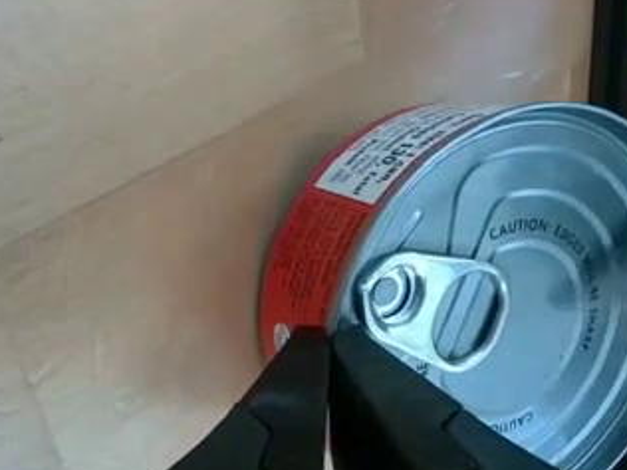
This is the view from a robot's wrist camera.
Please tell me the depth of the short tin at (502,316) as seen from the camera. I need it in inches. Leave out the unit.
5.7
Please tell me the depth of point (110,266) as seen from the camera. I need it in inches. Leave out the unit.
3.9
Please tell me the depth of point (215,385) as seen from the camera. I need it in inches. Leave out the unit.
5.0
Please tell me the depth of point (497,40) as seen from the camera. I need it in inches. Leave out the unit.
8.7
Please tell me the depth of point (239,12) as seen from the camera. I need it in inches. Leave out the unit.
4.5
